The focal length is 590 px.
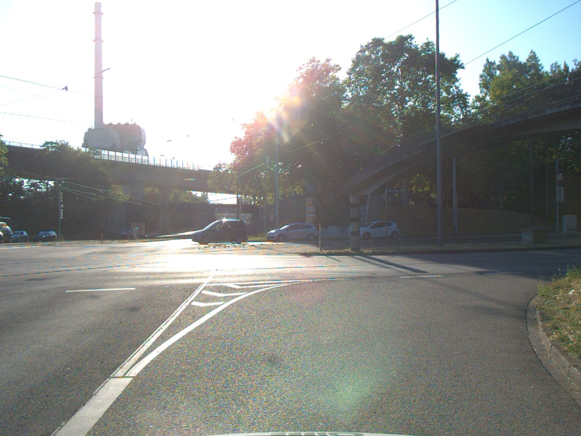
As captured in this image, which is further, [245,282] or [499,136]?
[499,136]

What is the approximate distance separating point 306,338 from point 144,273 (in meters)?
10.8

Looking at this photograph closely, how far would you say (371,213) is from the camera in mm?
66015

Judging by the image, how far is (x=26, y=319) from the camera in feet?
30.1

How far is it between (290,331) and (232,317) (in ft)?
4.84

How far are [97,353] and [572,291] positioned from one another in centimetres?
881

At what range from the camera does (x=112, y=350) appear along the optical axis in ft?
23.3

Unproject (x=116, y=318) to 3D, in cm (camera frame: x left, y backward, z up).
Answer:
(276, -932, -153)

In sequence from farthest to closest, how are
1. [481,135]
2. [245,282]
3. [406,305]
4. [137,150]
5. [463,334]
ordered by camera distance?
1. [481,135]
2. [137,150]
3. [245,282]
4. [406,305]
5. [463,334]

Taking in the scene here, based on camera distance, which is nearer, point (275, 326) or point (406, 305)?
point (275, 326)

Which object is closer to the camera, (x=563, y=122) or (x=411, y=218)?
(x=563, y=122)

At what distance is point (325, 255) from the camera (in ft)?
81.7

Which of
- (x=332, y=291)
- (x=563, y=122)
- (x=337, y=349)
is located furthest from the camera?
(x=563, y=122)

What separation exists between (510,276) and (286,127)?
57948 mm

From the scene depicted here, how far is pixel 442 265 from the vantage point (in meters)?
20.4

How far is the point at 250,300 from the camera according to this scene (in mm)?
11388

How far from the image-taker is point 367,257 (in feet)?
77.4

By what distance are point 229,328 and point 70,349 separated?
225 cm

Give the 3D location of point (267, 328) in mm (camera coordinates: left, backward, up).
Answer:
(335, -8506, -1524)

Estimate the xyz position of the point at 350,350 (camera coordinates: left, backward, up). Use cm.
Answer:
(-73, -708, -152)

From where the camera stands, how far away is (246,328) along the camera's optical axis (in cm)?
855

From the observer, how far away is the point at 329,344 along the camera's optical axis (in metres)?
7.39

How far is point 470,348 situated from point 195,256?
739 inches
